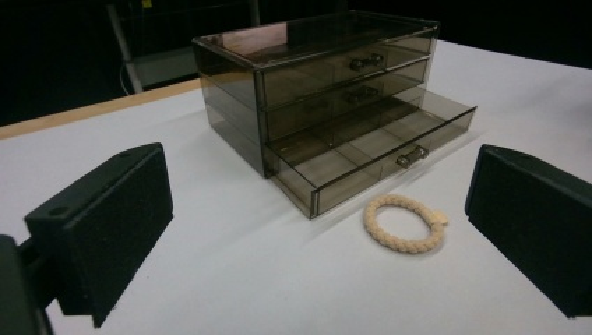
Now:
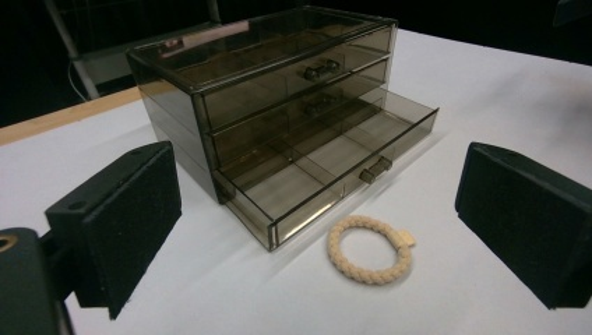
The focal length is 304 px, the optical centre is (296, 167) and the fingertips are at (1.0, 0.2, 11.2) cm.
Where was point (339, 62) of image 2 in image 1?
[383, 55]
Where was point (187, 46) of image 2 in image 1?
[245, 38]
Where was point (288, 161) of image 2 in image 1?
[328, 146]
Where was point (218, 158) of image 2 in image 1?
[268, 134]
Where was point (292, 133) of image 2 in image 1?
[334, 121]
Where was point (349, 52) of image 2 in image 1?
[392, 50]
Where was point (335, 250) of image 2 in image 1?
[371, 221]
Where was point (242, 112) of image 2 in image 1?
[294, 93]
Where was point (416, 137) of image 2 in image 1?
[452, 134]
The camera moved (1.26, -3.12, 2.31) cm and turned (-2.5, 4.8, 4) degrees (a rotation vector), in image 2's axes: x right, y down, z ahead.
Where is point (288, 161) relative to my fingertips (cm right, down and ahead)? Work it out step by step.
In image 1: (328, 146)
Lens distortion: small
With the camera's turn undone = (328, 146) rotated by (2.5, -4.8, -4) degrees = (301, 131)
Shift in y = 131 - 161 = -30 px
Pixels from centre = 131 - 167 = -36 px
Depth = (focal length * move down - pixels from centre * move ahead) / shift = (304 * (-3.12) - (-36) * 2.31) / (-30) = (-948.48 - (-83.16)) / (-30) = -865.32 / (-30) = 28.8 cm
Right of the camera = (x - centre x) * depth / focal length = (288 - 296) * 28.8 / 304 = -0.8 cm
Down from the camera = (y - centre y) * depth / focal length = (161 - 167) * 28.8 / 304 = -0.6 cm
From the fingertips = (right, down, depth) - fingertips = (-0.8, -0.6, 28.8) - (1.0, 0.2, 11.2) = (-1.8, -0.8, 17.6) cm
Would the fingertips close on that exact spot? no
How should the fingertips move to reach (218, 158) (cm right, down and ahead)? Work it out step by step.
In image 1: (268, 134)
Lens distortion: small
With the camera's turn undone = (268, 134) rotated by (2.5, -4.8, -4) degrees = (239, 123)
Shift in y = 123 - 158 = -35 px
Pixels from centre = 123 - 167 = -44 px
Depth = (focal length * move down - pixels from centre * move ahead) / shift = (304 * (-3.12) - (-44) * 2.31) / (-35) = (-948.48 - (-101.64)) / (-35) = -846.84 / (-35) = 24.2 cm
Right of the camera = (x - centre x) * depth / focal length = (218 - 296) * 24.2 / 304 = -6.2 cm
Down from the camera = (y - centre y) * depth / focal length = (158 - 167) * 24.2 / 304 = -0.7 cm
From the fingertips = (right, down, depth) - fingertips = (-6.2, -0.7, 24.2) - (1.0, 0.2, 11.2) = (-7.2, -0.9, 13.0) cm
Would the fingertips close on that exact spot? no
